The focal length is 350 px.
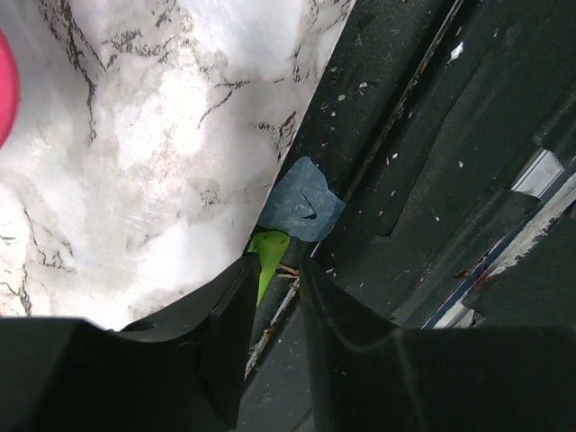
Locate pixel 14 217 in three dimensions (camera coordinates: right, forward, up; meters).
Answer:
(-0.102, 0.128, 0.001)

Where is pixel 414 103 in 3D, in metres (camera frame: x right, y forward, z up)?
(0.039, 0.111, 0.037)

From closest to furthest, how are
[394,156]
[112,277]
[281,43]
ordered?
[281,43] → [394,156] → [112,277]

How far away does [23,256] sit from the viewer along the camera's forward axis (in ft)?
0.454

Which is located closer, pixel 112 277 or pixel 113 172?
pixel 113 172

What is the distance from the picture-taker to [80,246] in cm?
13.6

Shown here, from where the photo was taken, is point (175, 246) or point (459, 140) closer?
point (459, 140)

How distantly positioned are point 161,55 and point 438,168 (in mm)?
95

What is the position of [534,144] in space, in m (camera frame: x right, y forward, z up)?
(0.081, 0.116, 0.025)

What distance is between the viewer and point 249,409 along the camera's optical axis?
0.202m

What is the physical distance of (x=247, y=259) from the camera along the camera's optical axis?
5.30 inches

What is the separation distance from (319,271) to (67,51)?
0.100 meters

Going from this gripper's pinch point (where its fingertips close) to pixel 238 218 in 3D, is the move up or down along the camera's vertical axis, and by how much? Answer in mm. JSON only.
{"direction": "up", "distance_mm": 20}

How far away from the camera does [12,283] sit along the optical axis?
0.146m

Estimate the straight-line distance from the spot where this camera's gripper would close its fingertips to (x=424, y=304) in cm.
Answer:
6.8

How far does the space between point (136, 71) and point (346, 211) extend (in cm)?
8.6

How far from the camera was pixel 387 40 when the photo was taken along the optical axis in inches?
4.38

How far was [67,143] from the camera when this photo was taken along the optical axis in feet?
0.373

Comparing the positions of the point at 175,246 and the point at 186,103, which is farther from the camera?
the point at 175,246

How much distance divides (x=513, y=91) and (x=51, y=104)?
0.142m

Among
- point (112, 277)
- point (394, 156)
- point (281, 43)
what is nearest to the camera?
point (281, 43)

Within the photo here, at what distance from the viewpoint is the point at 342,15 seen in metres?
0.095

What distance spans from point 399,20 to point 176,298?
0.133 m

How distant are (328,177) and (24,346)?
0.386 feet

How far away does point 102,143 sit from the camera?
11.4cm

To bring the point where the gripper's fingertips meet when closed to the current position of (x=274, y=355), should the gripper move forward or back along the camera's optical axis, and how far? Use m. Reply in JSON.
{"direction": "forward", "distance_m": 0.026}

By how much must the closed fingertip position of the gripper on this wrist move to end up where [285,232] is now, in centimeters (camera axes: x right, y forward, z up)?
(0.4, 0.4, 1.3)
